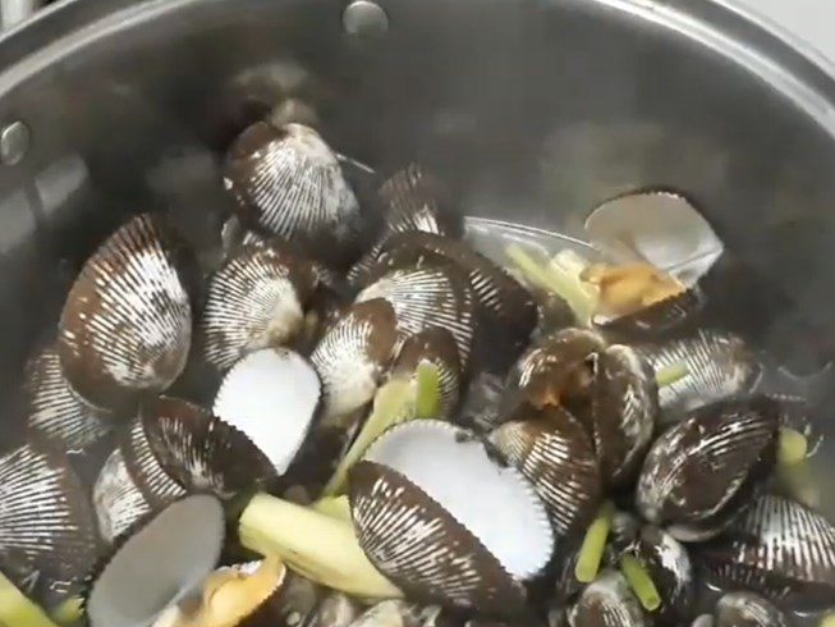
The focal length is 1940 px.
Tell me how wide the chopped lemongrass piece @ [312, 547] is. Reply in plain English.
Just about 0.017 meters.
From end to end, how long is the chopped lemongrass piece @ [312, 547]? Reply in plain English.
Best guess, 0.047 meters.
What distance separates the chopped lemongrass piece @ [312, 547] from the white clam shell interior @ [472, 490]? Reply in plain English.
That's roughly 0.046 meters.
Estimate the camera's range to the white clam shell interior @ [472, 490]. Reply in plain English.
0.525 meters or so.
